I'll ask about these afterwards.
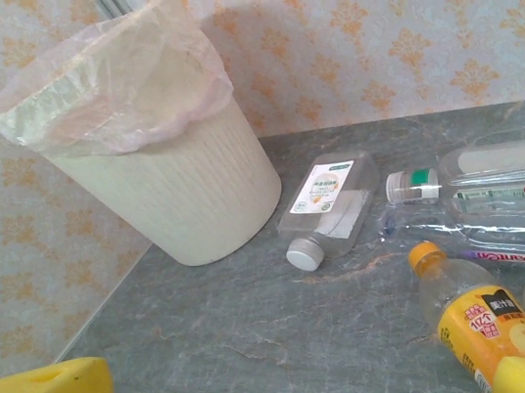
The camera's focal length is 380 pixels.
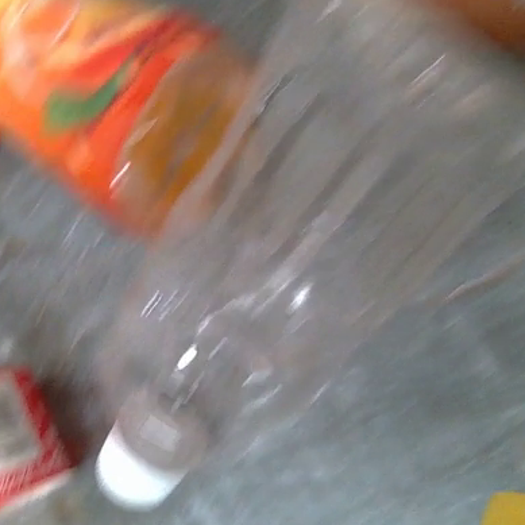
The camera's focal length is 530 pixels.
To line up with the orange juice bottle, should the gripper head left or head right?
Left.
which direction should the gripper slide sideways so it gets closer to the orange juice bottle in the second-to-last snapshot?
Right.
